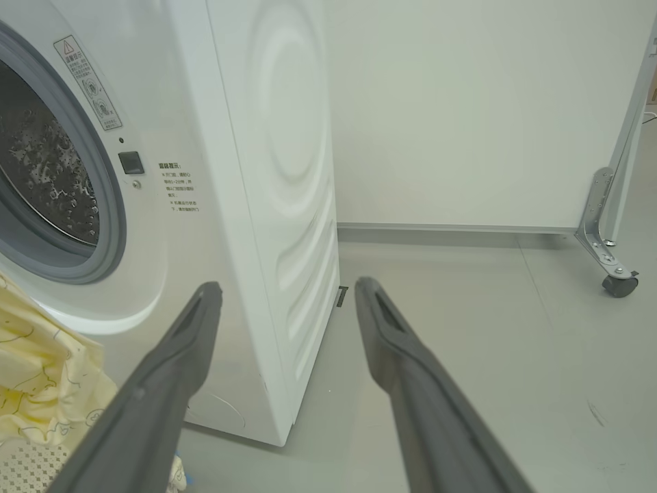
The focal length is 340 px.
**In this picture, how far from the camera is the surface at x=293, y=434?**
Roughly 56.0 centimeters from the viewpoint.

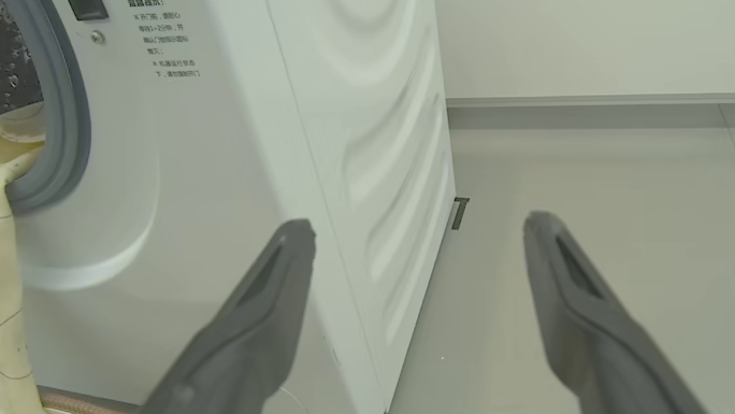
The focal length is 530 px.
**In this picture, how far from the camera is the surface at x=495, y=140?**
Roughly 101.7 centimeters from the viewpoint.

